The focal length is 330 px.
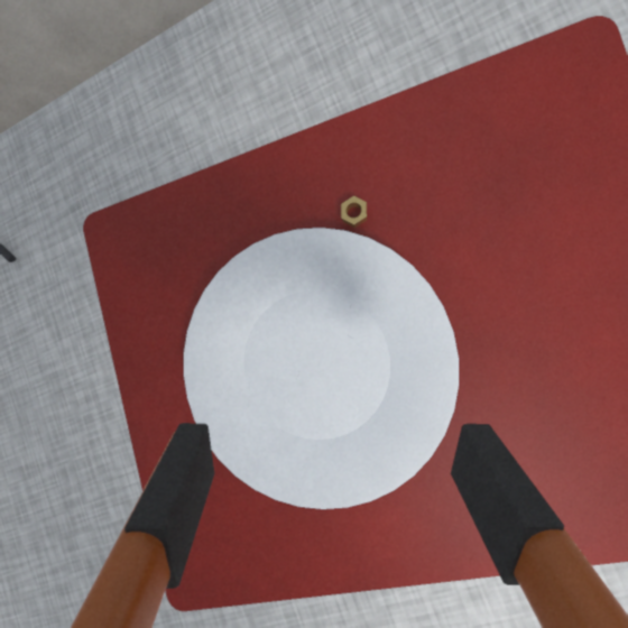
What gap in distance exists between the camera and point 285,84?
0.754 ft

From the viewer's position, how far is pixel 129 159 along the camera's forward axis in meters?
0.254

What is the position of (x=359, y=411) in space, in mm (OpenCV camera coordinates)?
(30, 64, 214)

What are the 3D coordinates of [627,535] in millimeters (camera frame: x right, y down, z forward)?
(180, 127, 187)

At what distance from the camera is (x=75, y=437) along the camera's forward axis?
261mm

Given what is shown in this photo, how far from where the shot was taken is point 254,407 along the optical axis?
0.743 ft

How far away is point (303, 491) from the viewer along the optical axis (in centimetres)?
20.9

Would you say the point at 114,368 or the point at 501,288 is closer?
the point at 501,288

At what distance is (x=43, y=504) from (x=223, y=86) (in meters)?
0.358

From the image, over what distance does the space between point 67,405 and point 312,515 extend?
21.1cm

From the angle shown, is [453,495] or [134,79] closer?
[453,495]

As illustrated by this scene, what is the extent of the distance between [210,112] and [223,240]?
3.78 inches

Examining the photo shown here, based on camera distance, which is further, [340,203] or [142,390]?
[142,390]

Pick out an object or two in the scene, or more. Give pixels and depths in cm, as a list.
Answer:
- nut (351,204): 21.4 cm
- plate (321,368): 21.9 cm

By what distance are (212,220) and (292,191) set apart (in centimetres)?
6.3

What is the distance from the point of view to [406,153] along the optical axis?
21.3 centimetres

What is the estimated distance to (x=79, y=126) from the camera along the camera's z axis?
0.863 feet

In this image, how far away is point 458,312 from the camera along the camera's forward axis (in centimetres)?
20.6
